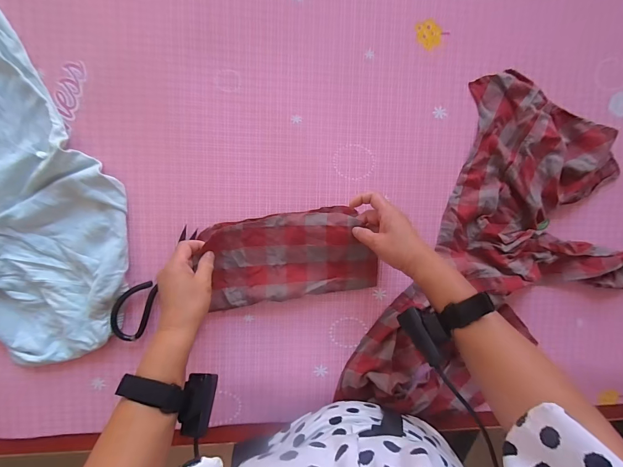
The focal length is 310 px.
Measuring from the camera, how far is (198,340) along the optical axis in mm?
497

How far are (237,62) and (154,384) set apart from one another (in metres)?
0.439

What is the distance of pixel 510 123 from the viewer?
0.502 metres

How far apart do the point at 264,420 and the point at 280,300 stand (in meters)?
0.219

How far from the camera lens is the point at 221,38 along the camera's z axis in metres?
0.450

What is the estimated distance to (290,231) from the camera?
0.474m

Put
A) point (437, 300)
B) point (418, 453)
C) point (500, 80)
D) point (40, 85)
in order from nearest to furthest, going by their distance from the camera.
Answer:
point (418, 453)
point (437, 300)
point (40, 85)
point (500, 80)

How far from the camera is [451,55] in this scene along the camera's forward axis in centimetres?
48.4

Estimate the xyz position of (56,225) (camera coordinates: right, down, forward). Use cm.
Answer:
(-37.5, -1.2, 45.7)

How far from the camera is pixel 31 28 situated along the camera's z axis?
42.7 cm

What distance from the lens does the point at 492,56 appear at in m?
0.491

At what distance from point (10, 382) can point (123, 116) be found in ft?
1.468

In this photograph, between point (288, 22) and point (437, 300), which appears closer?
point (437, 300)

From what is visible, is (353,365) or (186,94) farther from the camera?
(353,365)

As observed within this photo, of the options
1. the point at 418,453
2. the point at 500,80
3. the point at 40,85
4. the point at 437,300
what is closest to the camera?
the point at 418,453

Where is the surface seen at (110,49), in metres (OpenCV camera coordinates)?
(-0.285, -0.261, 0.442)

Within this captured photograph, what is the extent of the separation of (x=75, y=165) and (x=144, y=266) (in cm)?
17.0

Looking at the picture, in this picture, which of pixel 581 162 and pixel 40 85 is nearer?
pixel 40 85

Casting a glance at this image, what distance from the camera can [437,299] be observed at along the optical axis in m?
0.372

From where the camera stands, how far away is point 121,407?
336 millimetres

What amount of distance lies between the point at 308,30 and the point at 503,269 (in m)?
0.476

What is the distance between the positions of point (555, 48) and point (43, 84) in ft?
2.545

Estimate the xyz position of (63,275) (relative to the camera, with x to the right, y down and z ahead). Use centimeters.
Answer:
(-36.8, 6.3, 46.3)
